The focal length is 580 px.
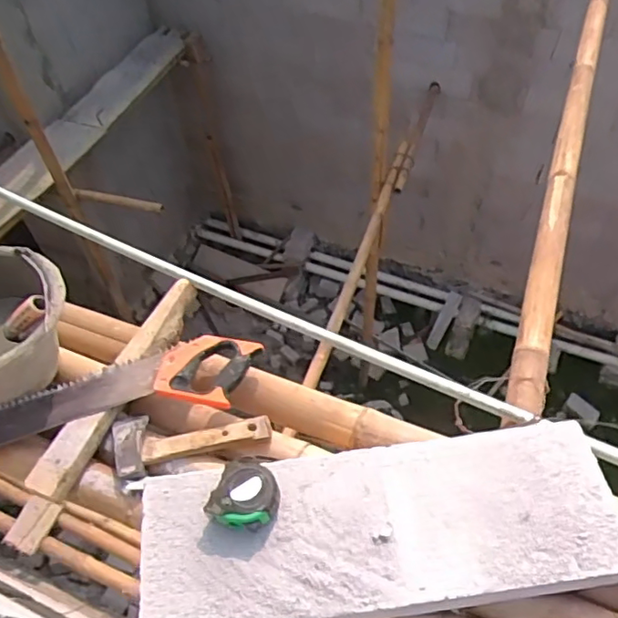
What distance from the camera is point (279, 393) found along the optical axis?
93.4 cm

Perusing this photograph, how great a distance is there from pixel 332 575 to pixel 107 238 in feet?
2.859

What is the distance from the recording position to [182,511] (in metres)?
0.738

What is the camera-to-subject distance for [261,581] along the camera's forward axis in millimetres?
683

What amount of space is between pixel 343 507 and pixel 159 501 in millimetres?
236

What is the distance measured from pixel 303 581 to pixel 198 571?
12.6 cm

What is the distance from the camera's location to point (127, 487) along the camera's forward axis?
2.680ft

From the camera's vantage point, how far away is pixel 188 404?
2.963 ft

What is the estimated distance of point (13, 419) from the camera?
2.784 ft

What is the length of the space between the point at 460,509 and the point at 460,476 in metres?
0.044

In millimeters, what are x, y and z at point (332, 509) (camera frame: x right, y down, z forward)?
(29, 253, 734)

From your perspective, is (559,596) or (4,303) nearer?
(559,596)

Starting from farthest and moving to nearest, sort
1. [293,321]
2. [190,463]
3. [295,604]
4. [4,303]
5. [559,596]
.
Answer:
[293,321] > [4,303] > [190,463] > [559,596] > [295,604]

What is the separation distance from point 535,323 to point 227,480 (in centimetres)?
66.4

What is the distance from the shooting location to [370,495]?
2.445 feet

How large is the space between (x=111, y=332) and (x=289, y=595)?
54.8 centimetres

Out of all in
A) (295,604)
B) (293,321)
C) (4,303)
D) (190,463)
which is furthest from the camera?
(293,321)

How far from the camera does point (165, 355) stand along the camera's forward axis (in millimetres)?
915

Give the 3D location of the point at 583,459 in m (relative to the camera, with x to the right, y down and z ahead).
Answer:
(0.361, 0.198, 0.766)

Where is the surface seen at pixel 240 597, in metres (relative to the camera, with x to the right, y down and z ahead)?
(-0.079, 0.333, 0.673)

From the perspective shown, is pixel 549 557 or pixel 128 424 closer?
pixel 549 557

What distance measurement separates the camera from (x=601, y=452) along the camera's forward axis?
90.2 centimetres

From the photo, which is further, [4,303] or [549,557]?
[4,303]
